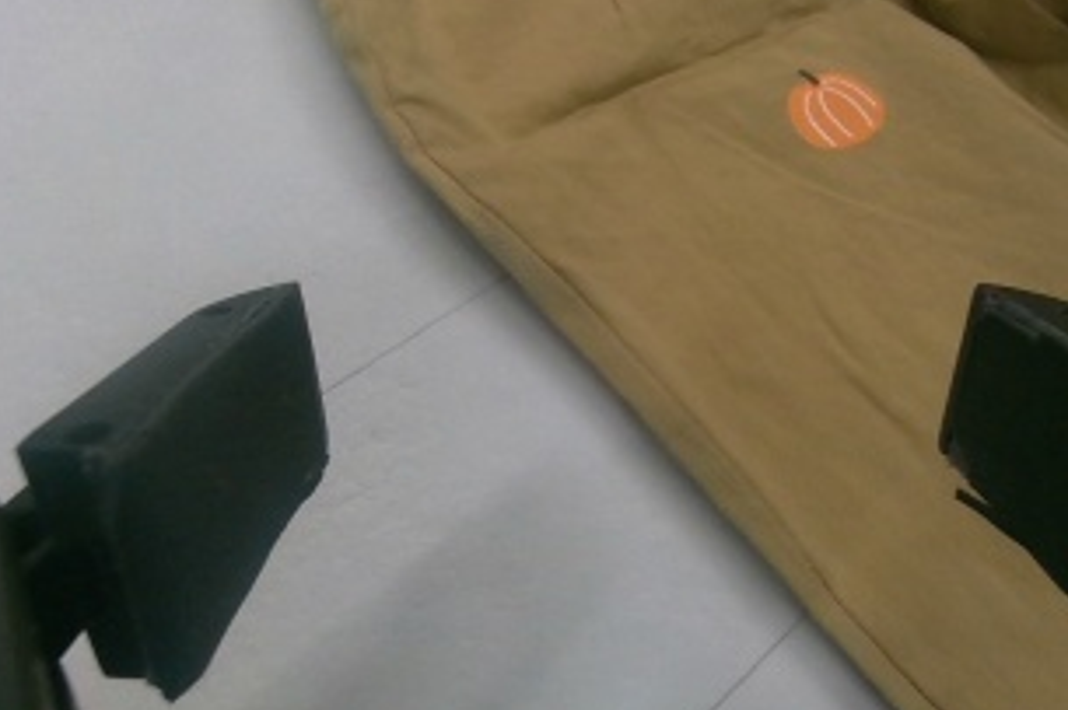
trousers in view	Yep.
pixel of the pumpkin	(835, 113)
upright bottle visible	Nope.
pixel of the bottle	No bottle in this image.
